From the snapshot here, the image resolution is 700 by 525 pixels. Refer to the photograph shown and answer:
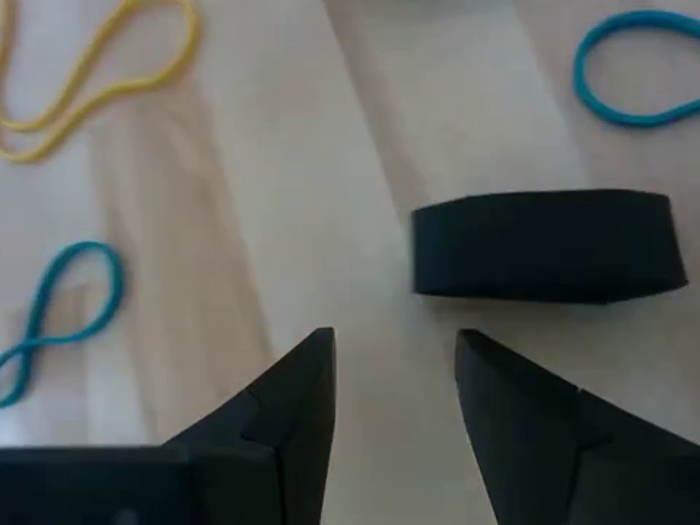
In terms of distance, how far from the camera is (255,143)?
5.38 inches

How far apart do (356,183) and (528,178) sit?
4.4cm

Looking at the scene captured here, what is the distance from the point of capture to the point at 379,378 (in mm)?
119

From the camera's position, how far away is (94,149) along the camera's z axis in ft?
0.495

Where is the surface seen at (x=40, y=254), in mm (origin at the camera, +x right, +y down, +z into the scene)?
(-99, -3, 151)

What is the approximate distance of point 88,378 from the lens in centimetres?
14.0

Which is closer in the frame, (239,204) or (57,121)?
(239,204)

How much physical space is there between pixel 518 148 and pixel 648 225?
0.120 ft

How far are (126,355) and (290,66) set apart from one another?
9.7 cm

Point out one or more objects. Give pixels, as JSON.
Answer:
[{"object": "wide black band", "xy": [547, 250]}]

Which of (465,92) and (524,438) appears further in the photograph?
(465,92)

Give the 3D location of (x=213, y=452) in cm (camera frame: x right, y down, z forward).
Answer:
(-1.1, 1.5, 3.8)

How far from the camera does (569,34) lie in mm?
119

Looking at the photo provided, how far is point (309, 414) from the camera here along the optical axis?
0.239 ft

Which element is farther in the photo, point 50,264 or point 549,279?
point 50,264

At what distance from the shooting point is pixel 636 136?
11.1cm

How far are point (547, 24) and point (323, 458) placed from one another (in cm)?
11.7

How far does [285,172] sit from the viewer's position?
0.437 feet
